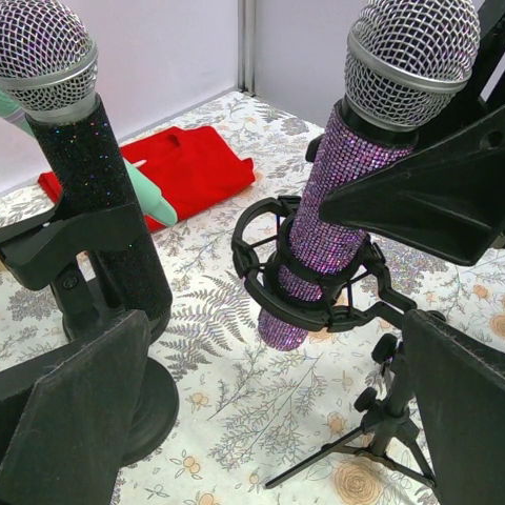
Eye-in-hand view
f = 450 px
How far must the fingertips go to be at the purple microphone at (x=415, y=36)? I need it in centimetres.
Answer:
10.9
How far must the fingertips go to be at the black microphone at (x=36, y=44)? I need it in centimetres.
Answer:
16.2
How far must the fingertips go to be at the small tripod stand at (x=386, y=421)? I need it in centimetres.
Answer:
22.6
